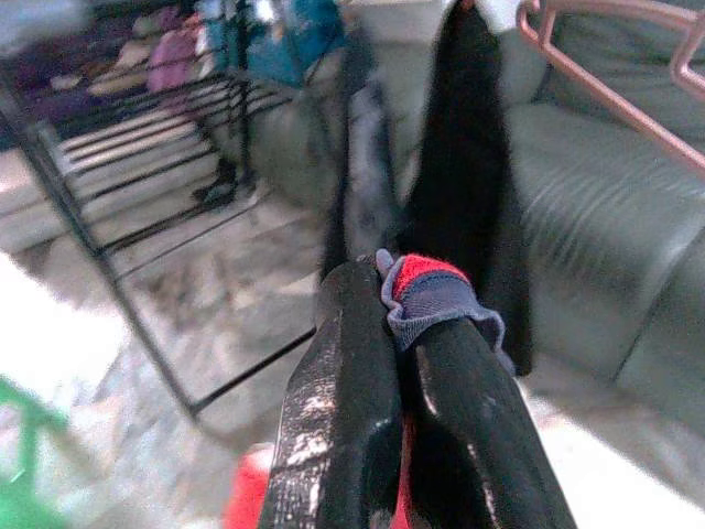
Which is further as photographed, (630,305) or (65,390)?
(65,390)

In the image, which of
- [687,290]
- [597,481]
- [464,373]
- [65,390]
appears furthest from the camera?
[65,390]

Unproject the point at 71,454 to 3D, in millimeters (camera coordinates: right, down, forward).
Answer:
(-584, 392, 903)

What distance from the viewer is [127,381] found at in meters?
1.027

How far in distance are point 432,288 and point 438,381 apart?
1.8cm

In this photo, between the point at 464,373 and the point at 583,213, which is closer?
the point at 464,373

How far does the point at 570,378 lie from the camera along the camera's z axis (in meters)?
0.921

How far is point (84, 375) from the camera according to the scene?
105.3 centimetres

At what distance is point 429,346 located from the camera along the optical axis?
6.5cm

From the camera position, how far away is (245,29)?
1.122 metres

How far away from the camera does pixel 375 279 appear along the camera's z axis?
8.0 centimetres

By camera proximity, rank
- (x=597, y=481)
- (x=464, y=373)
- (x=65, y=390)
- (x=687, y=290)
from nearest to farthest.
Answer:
(x=464, y=373) < (x=687, y=290) < (x=597, y=481) < (x=65, y=390)

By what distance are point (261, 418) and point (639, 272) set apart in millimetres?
734

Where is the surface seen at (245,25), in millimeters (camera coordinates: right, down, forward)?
(-282, -596, 1116)

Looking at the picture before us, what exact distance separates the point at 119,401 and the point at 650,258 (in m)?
1.061

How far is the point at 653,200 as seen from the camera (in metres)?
0.701

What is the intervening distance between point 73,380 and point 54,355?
0.401ft

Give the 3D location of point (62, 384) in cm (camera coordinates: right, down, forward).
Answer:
(-69.4, 28.6, 104.0)

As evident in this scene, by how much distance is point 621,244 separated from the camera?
65.7 centimetres

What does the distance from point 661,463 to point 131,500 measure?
968 millimetres

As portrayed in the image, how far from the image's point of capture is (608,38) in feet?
3.062

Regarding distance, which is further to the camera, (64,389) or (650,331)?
(64,389)
